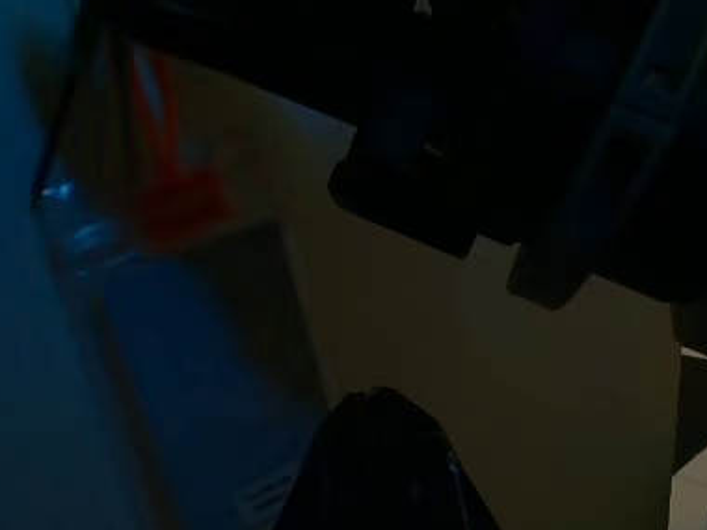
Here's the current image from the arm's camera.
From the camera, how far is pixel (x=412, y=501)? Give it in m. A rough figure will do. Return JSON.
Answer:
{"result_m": 0.08}
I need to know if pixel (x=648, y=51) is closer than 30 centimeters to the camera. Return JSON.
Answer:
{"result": true}
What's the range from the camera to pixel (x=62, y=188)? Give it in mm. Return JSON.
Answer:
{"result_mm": 170}
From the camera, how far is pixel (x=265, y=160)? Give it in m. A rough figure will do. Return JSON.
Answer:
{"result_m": 0.21}
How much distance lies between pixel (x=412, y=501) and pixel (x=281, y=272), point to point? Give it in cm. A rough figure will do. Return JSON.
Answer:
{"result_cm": 14}
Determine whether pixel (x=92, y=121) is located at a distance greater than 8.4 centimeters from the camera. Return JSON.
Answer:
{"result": true}
